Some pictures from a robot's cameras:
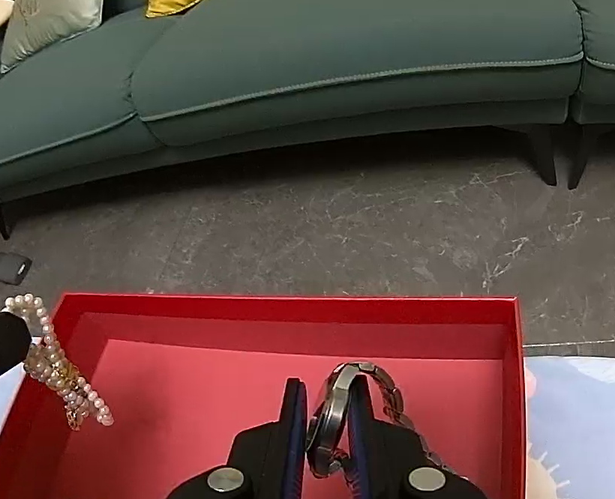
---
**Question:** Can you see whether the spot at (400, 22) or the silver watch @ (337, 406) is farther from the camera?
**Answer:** spot at (400, 22)

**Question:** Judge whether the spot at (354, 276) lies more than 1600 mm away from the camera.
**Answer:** No.

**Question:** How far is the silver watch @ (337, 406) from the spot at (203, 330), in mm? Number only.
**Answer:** 143

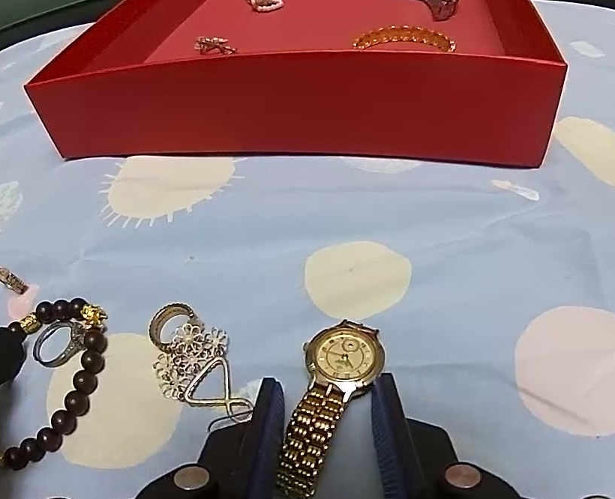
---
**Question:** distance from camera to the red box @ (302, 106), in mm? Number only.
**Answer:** 176

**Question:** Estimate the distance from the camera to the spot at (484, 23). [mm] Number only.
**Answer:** 271

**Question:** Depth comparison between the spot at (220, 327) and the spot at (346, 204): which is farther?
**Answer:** spot at (346, 204)

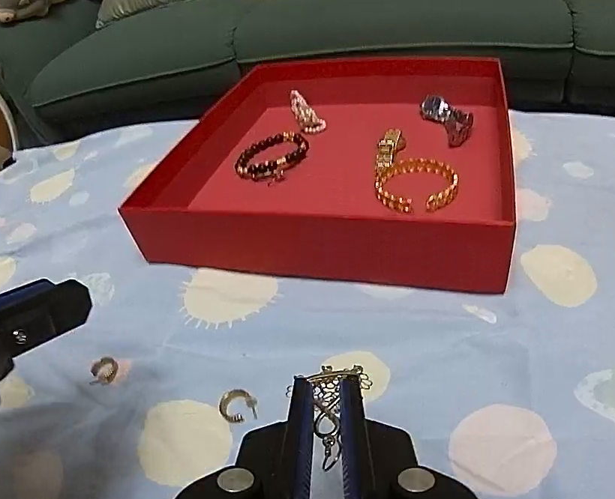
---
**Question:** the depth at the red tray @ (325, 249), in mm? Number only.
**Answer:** 253

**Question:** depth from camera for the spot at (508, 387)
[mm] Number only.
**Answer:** 195

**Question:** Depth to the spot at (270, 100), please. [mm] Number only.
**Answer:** 468

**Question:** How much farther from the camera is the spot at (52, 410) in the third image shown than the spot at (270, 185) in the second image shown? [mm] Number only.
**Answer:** 49

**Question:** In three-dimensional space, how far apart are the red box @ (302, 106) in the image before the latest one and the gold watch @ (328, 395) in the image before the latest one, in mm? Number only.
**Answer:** 111

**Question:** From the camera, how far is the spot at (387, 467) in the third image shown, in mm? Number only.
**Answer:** 83

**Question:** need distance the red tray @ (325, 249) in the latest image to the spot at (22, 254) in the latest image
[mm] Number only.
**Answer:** 305

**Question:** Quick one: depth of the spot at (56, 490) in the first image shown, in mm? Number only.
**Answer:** 210

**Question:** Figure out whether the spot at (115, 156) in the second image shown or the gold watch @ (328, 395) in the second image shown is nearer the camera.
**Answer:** gold watch @ (328, 395) in the second image shown

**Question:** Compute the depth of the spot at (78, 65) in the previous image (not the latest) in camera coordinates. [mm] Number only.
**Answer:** 225

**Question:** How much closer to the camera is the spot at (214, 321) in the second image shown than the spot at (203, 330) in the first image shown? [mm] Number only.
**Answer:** 87

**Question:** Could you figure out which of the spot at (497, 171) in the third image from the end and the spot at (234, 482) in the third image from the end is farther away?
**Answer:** spot at (497, 171) in the third image from the end

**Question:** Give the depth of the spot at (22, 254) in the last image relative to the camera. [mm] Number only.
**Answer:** 376

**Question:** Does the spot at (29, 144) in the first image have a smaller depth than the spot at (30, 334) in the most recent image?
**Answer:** No.

